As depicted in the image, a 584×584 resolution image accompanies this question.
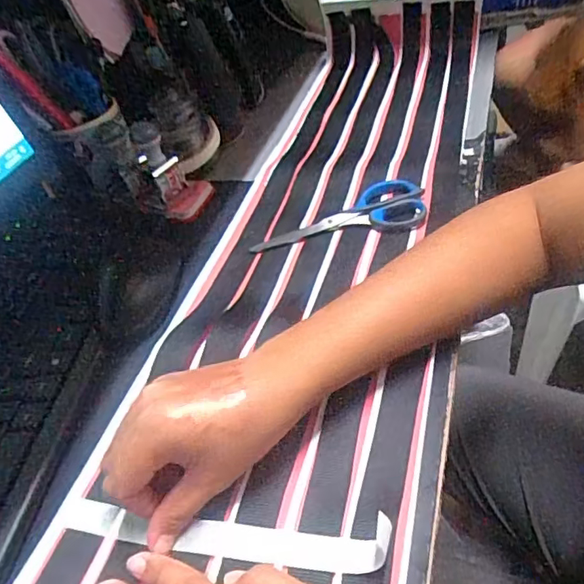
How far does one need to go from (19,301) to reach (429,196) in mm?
358

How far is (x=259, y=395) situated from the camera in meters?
0.295

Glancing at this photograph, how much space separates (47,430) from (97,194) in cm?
24.6

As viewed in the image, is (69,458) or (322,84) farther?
(322,84)

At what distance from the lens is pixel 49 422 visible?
381 mm

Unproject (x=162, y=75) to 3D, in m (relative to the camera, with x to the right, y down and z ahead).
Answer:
(-0.130, -0.223, 0.585)

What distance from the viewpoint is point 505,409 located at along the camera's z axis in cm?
52.6

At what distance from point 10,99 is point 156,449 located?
15.19 inches

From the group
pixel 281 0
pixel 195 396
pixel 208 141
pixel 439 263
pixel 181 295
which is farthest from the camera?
pixel 281 0

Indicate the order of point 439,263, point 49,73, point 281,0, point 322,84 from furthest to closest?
point 281,0 > point 322,84 > point 49,73 > point 439,263

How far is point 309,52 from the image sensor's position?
31.34 inches

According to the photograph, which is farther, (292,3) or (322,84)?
(292,3)

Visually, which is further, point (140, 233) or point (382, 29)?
point (382, 29)

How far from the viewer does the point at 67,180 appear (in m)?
0.527

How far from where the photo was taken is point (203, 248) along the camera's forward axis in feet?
1.692

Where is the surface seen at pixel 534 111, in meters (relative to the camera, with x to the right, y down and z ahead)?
(0.350, -0.255, 0.724)

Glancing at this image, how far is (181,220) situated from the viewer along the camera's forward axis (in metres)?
0.548

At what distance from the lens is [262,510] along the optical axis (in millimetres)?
307

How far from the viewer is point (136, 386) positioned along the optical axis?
0.399 meters

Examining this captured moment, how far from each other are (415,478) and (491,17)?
69.2cm

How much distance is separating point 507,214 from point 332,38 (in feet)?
1.667

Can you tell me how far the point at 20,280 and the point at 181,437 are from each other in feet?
0.819

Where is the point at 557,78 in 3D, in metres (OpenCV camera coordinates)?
(0.367, -0.291, 0.694)
